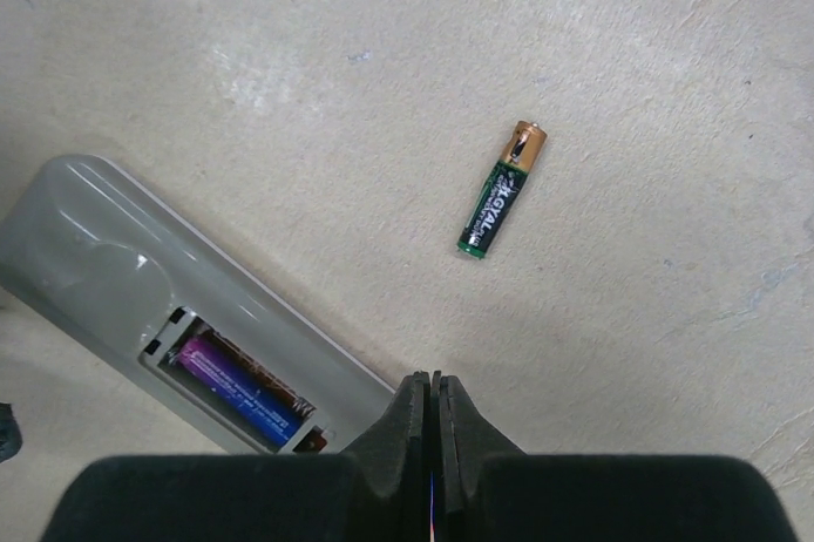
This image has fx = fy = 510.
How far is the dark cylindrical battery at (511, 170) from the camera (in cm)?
15.1
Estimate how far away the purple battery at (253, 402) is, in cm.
15.4
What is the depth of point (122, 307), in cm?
14.6
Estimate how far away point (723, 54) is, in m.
0.153
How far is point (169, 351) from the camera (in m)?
0.150
